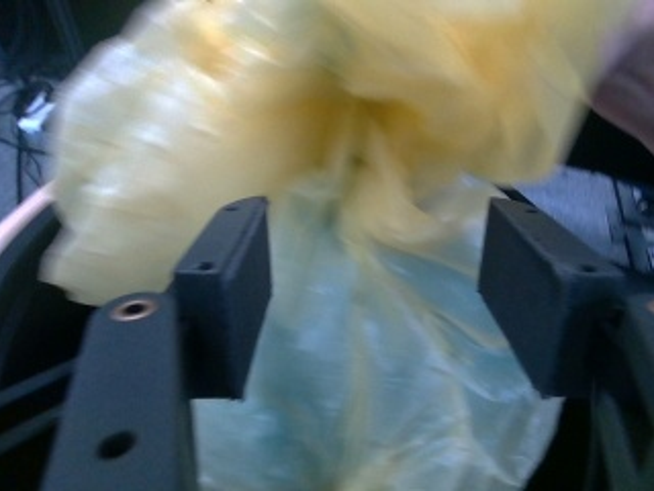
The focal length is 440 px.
Operator: If you measured straight from the spot at <88, 31> to the spot at <610, 293> with a ruler, what would you get, in cm? No need to be exact.
Robot: Roughly 173 cm in a straight line.
Operator: How far off is the spot at <99, 373> from whoever took this picture, in cm? No need to be exact.
Robot: The depth is 6 cm.
Operator: How far do you reckon the spot at <99, 373> is from the spot at <579, 338>, in cm? No need to be exact.
Robot: I'd say 8 cm.
Operator: The spot at <608, 314> — depth, in cm? No need to be exact.
Robot: About 7 cm from the camera.
Operator: How far is the spot at <610, 293> from where the picture was taken, in cm? No need to be exact.
Robot: Maybe 7 cm.
Operator: How far into the scene is the spot at <554, 383>, counting from the camera, in cm? No need to be exact.
Robot: 8 cm, roughly.
Operator: camera to the spot at <119, 359> distance pls
Use cm. No need to be exact.
Robot: Roughly 7 cm from the viewpoint.
Operator: Estimate the camera's range to the spot at <579, 338>. Use cm. No need to be exact.
Robot: Close to 7 cm.
